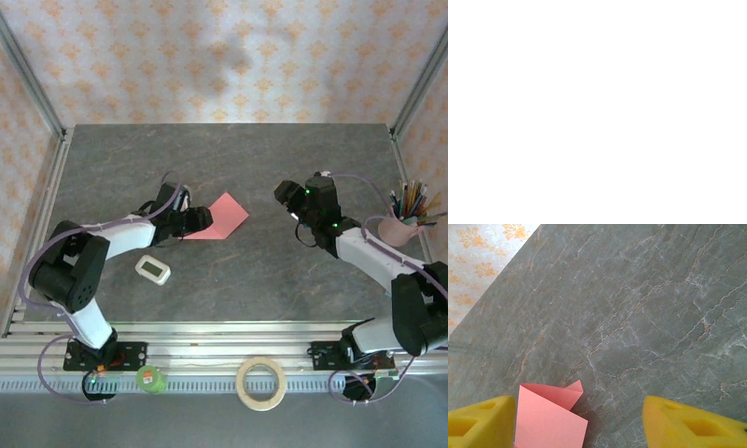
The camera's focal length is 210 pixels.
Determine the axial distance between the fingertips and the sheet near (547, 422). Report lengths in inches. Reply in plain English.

Moving straight along its axis, the tool tip reaches the level of the sheet near (547, 422) after 4.2 in.

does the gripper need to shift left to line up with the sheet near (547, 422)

Yes

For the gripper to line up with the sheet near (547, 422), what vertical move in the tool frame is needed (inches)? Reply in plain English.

The vertical component of the sheet near (547, 422)'s offset from the gripper axis, in the wrist image, is 5.5 in down.

